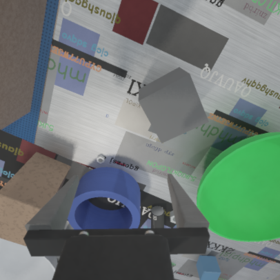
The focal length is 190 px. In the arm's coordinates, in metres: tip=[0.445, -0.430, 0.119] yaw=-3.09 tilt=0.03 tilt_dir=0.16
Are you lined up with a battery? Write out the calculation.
Battery: pixel (157, 217)
Spot straight below the gripper: (129, 128)
Error right in the image: about 0.040 m
Error up in the image: about -0.135 m
Image right, in the arm's axes = (cos(yaw), sin(yaw)) = (cos(-3.09), sin(-3.09)) = (-0.999, -0.052)
Image up, in the arm's axes = (-sin(yaw), cos(yaw)) = (0.052, -0.999)
Move = error right * image right + error up * image up = 0.040 * (-0.999, -0.052) + (-0.135) * (0.052, -0.999) = (-0.047, 0.133) m
Goal = tip + move = (0.445, -0.430) + (-0.047, 0.133) = (0.398, -0.297) m
Distance to move = sqrt((-0.047)^2 + 0.133^2) = 0.141 m
Lined up (within 0.02 m)? 0.141 >= 0.02, so no
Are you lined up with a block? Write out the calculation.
Block: pixel (172, 105)
Spot straight below the gripper: (129, 128)
Error right in the image: about 0.043 m
Error up in the image: about 0.047 m
Image right, in the arm's axes = (cos(yaw), sin(yaw)) = (cos(-3.09), sin(-3.09)) = (-0.999, -0.052)
Image up, in the arm's axes = (-sin(yaw), cos(yaw)) = (0.052, -0.999)
Move = error right * image right + error up * image up = 0.043 * (-0.999, -0.052) + 0.047 * (0.052, -0.999) = (-0.041, -0.049) m
Goal = tip + move = (0.445, -0.430) + (-0.041, -0.049) = (0.404, -0.479) m
Distance to move = sqrt((-0.041)^2 + (-0.049)^2) = 0.064 m
Lined up (within 0.02 m)? 0.064 >= 0.02, so no
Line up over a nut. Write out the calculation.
Nut: pixel (100, 161)
Spot straight below the gripper: (129, 128)
Error right in the image: about -0.042 m
Error up in the image: about -0.048 m
Image right, in the arm's axes = (cos(yaw), sin(yaw)) = (cos(-3.09), sin(-3.09)) = (-0.999, -0.052)
Image up, in the arm's axes = (-sin(yaw), cos(yaw)) = (0.052, -0.999)
Move = error right * image right + error up * image up = -0.042 * (-0.999, -0.052) + (-0.048) * (0.052, -0.999) = (0.039, 0.050) m
Goal = tip + move = (0.445, -0.430) + (0.039, 0.050) = (0.484, -0.380) m
Distance to move = sqrt(0.039^2 + 0.050^2) = 0.063 m
Lined up to begin with (within 0.02 m)? 0.063 >= 0.02, so no
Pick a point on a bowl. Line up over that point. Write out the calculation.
Bowl: pixel (272, 185)
Spot straight below the gripper: (129, 128)
Error right in the image: about 0.204 m
Error up in the image: about -0.087 m
Image right, in the arm's axes = (cos(yaw), sin(yaw)) = (cos(-3.09), sin(-3.09)) = (-0.999, -0.052)
Image up, in the arm's axes = (-sin(yaw), cos(yaw)) = (0.052, -0.999)
Move = error right * image right + error up * image up = 0.204 * (-0.999, -0.052) + (-0.087) * (0.052, -0.999) = (-0.208, 0.076) m
Goal = tip + move = (0.445, -0.430) + (-0.208, 0.076) = (0.237, -0.354) m
Distance to move = sqrt((-0.208)^2 + 0.076^2) = 0.221 m
Lined up to begin with (within 0.02 m)? 0.221 >= 0.02, so no
